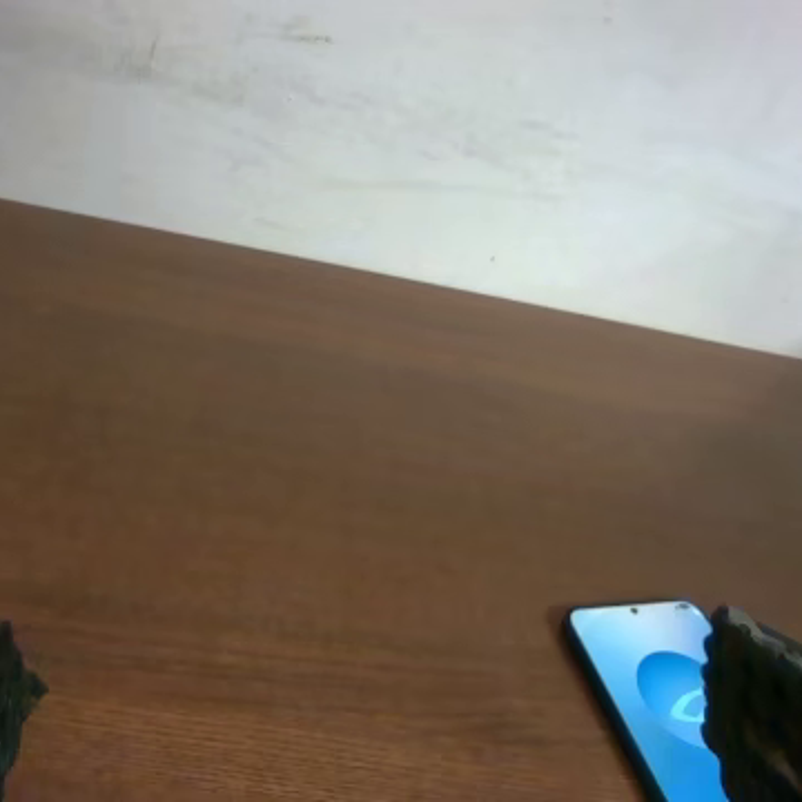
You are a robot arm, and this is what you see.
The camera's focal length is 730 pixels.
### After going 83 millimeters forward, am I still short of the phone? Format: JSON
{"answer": true}

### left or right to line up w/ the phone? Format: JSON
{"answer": "right"}

